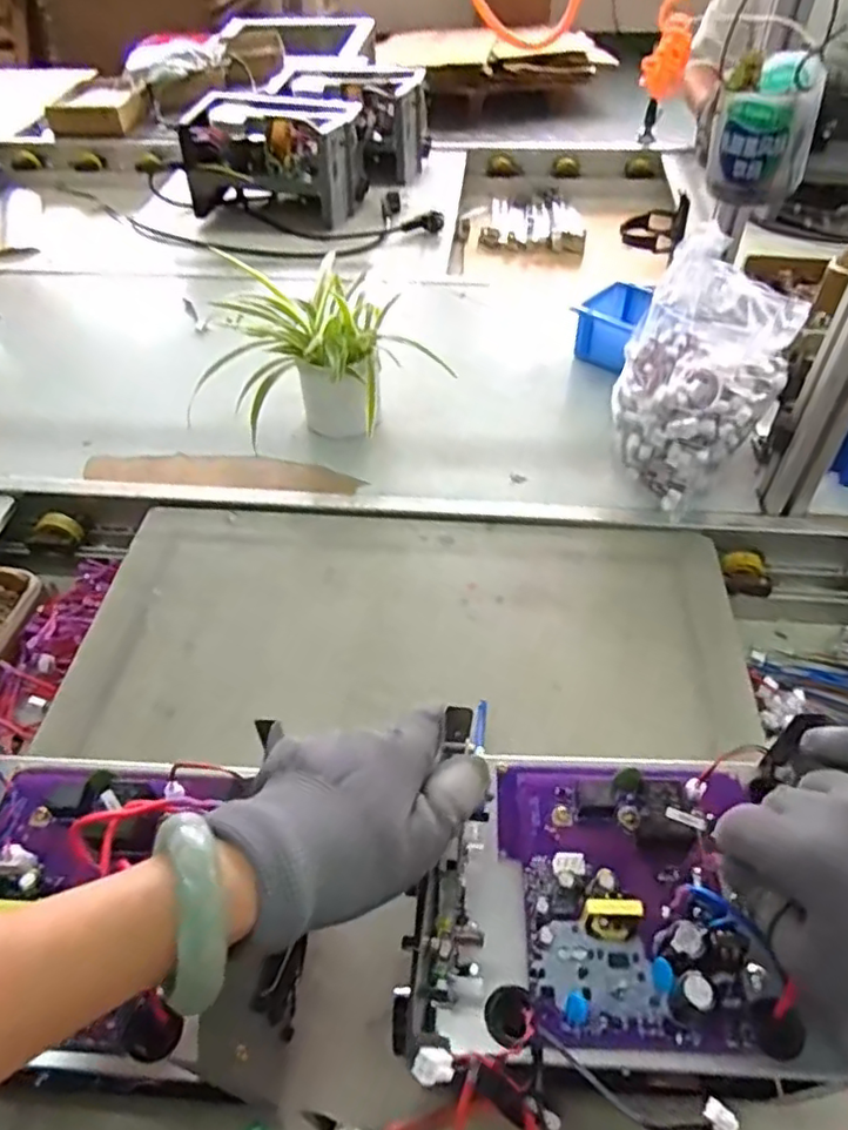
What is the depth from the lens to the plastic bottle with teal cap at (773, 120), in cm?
46.8
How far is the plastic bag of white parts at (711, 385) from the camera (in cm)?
71.8
